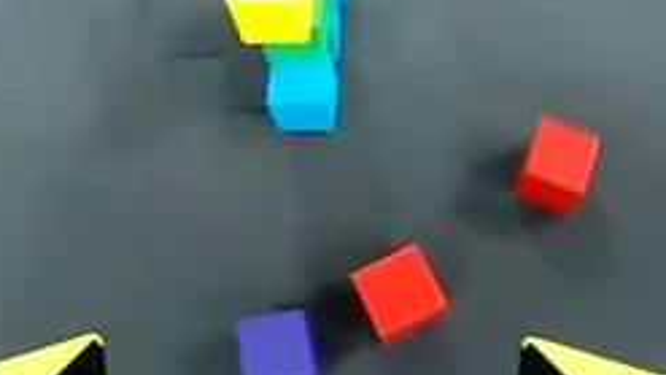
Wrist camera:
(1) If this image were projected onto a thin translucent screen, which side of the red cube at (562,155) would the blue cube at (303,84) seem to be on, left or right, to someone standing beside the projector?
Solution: left
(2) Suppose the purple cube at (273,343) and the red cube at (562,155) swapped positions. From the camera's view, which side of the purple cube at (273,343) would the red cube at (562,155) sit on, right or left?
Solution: left
